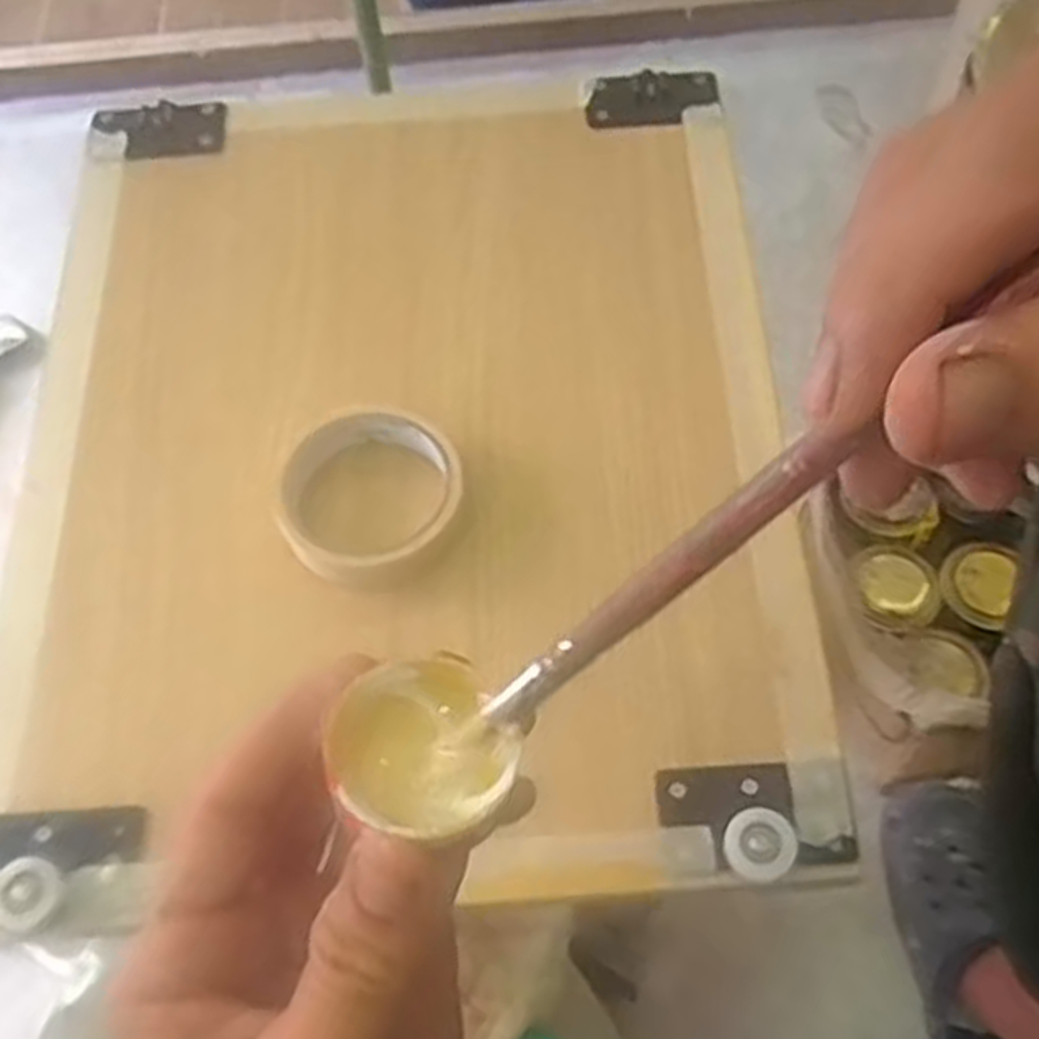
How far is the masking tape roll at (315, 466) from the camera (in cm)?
55.4
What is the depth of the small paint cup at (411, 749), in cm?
23.5
